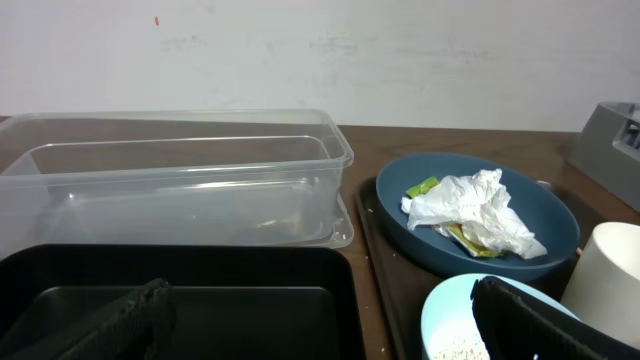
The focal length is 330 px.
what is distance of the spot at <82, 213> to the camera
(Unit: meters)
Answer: Roughly 0.273 meters.
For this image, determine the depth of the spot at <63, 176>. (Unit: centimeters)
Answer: It's roughly 23.8 centimeters from the lens.
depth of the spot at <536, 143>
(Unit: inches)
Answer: It's 23.6 inches away.
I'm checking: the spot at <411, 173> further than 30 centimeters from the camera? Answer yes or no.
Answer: yes
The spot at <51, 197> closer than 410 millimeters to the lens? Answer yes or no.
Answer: yes
